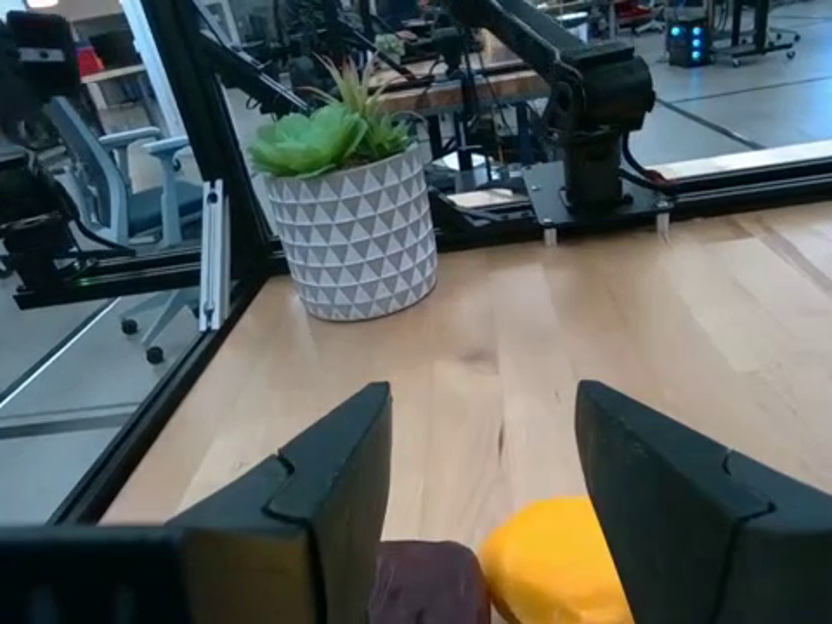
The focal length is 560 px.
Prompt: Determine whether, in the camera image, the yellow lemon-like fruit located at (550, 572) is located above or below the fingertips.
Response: Below.

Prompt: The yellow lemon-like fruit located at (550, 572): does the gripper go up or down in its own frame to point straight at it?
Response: Down.

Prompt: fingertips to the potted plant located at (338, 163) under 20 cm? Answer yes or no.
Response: no

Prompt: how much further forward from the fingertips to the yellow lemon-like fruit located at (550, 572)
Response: 56 mm.

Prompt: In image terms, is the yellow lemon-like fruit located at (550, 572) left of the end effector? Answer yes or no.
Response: no

